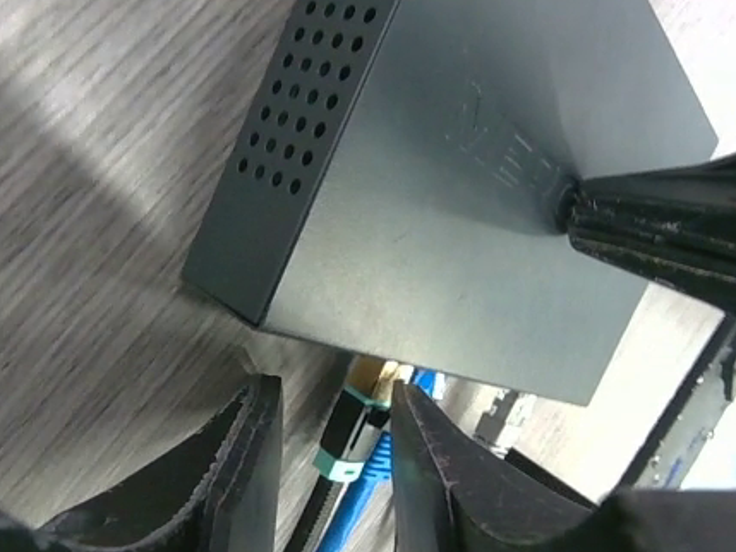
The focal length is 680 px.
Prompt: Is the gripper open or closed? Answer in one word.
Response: Open

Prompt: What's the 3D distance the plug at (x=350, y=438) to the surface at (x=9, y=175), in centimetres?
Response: About 8.8 centimetres

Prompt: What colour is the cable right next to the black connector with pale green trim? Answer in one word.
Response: Blue

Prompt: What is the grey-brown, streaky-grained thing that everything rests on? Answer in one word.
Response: Table

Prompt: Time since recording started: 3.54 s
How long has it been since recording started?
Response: 3.54 seconds

